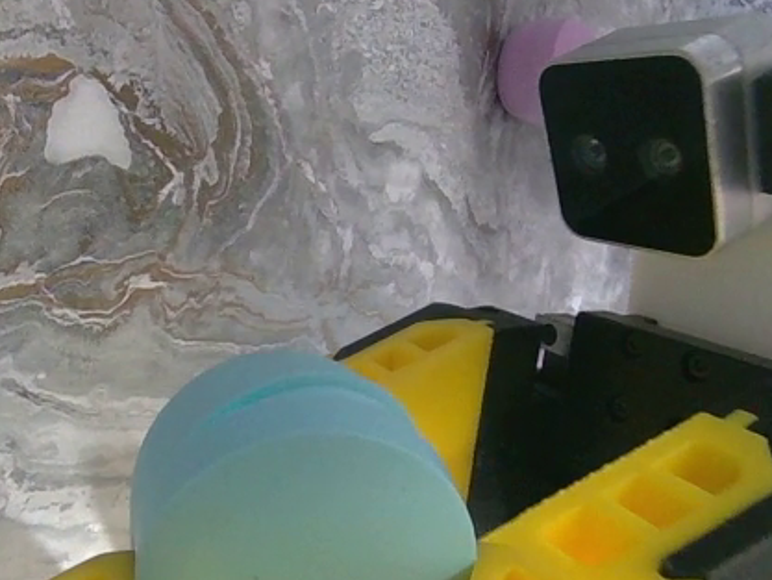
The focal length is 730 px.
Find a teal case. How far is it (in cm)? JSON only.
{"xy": [302, 566], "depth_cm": 7.8}
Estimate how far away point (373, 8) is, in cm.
21.8
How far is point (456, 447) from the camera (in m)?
0.174
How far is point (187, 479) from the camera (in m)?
0.076
